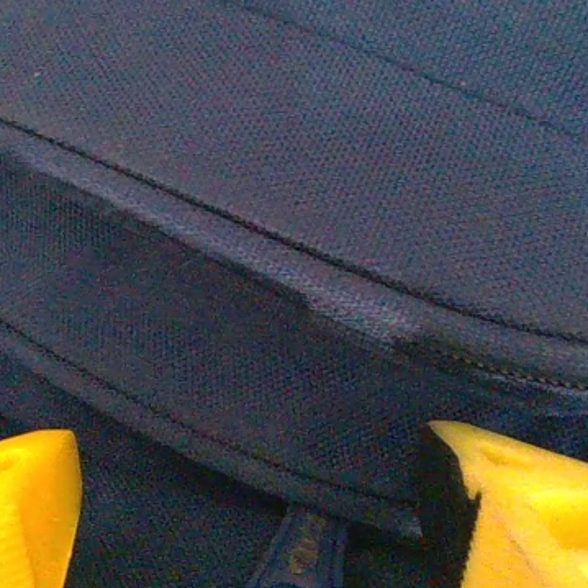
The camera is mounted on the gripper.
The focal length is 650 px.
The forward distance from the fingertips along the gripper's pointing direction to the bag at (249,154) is 0.014 meters.
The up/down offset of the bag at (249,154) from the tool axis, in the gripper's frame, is 0.042 meters up.
